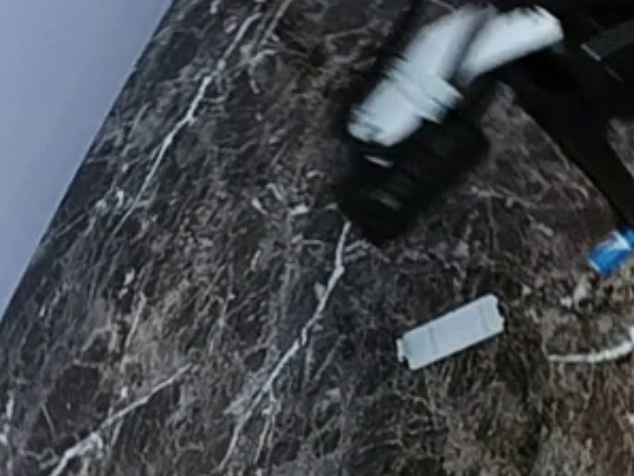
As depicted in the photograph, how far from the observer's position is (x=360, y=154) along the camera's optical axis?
243 millimetres

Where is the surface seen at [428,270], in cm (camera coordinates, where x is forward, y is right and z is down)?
(42.3, 6.5, 2.0)

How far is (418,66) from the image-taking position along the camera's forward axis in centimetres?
22.9

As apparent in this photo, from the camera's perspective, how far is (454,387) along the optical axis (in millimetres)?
373

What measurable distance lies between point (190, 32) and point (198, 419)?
18.45 inches

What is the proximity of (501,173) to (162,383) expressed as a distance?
0.266 m

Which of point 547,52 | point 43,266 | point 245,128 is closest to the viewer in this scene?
point 547,52

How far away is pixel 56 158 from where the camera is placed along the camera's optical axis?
75.3 cm

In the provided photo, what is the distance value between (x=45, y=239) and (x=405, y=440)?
470 mm

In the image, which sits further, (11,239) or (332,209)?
(11,239)

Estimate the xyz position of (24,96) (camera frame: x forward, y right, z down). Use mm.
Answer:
(722, -311, -146)

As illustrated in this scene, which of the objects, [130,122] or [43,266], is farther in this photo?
[130,122]

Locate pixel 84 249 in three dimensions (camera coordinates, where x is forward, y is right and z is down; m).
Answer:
(0.644, -0.212, 0.013)

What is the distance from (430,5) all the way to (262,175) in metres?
0.190

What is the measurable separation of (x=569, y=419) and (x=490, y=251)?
0.369 ft

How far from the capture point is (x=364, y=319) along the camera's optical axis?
1.412 ft

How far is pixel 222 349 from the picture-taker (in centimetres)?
48.1

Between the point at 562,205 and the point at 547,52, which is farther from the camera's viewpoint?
the point at 562,205

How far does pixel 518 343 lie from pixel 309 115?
0.899 feet

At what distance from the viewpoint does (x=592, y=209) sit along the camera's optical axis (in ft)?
1.248

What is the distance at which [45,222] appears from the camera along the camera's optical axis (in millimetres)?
744

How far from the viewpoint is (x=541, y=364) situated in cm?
35.2

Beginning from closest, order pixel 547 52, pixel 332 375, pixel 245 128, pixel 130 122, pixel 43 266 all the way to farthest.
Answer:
pixel 547 52 → pixel 332 375 → pixel 245 128 → pixel 43 266 → pixel 130 122
